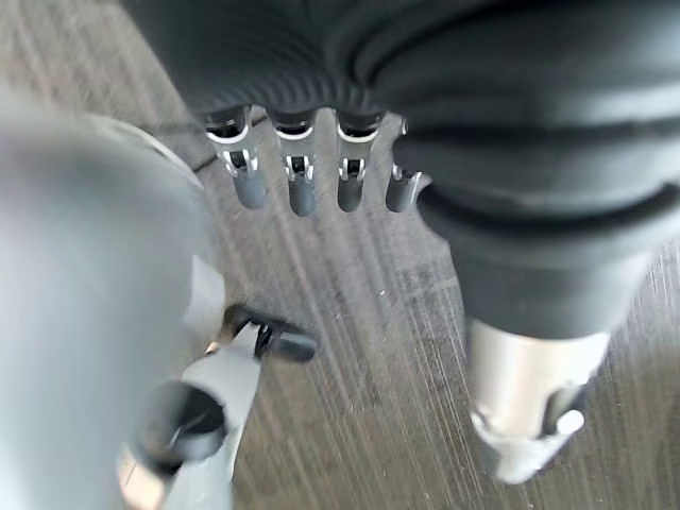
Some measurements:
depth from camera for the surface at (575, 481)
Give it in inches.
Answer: Around 29.7 in.
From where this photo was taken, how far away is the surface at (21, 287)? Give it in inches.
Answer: About 5.1 in from the camera.
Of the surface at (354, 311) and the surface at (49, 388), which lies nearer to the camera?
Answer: Should be the surface at (49, 388).
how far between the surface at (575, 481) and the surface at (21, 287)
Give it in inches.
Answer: Close to 39.8 in.
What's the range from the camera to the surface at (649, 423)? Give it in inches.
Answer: Estimated at 29.0 in.
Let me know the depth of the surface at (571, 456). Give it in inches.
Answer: Roughly 29.3 in from the viewpoint.
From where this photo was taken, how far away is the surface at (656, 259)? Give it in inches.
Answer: 26.5 in.
